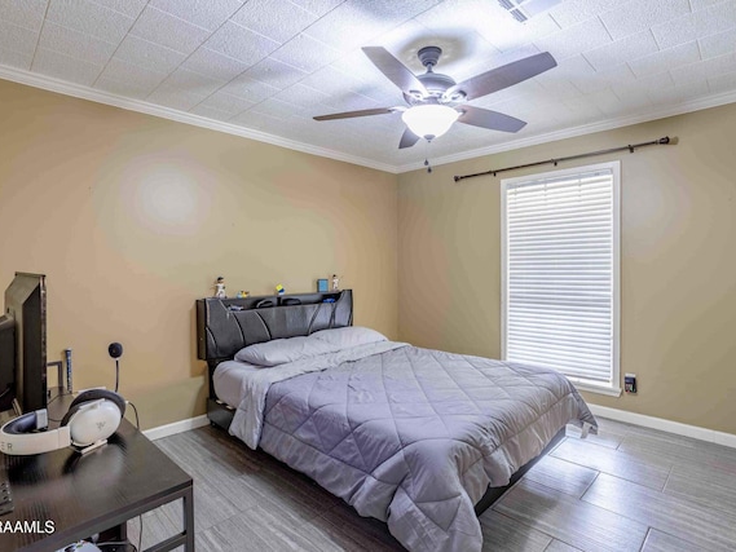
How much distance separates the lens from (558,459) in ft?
9.61

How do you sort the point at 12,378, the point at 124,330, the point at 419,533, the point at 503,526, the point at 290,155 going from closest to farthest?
the point at 12,378
the point at 419,533
the point at 503,526
the point at 124,330
the point at 290,155

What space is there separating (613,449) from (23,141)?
179 inches

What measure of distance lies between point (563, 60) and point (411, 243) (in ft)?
9.10

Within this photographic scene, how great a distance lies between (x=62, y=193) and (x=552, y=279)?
407 centimetres

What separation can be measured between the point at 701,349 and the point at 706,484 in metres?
1.08

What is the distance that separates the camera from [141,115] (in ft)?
10.0

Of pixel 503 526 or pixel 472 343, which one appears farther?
pixel 472 343

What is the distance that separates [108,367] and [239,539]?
1645 mm

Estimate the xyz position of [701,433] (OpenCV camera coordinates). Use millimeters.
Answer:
(2541, 1203, 3224)

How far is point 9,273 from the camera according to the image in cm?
250

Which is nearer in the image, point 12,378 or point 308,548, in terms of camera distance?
point 12,378

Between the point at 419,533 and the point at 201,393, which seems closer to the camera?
the point at 419,533

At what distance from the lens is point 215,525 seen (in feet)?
7.01

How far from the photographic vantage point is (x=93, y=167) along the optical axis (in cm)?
284

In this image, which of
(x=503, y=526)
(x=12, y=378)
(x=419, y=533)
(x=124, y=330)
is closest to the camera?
(x=12, y=378)

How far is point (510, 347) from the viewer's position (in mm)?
4266

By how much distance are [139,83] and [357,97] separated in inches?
58.3

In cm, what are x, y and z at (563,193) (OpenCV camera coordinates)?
(182, -77, 390)

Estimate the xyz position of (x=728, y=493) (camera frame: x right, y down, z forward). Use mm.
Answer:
(2122, 1279, 2495)

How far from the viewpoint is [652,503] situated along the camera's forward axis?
239 cm

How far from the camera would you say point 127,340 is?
3004 mm

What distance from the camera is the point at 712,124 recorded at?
315 centimetres
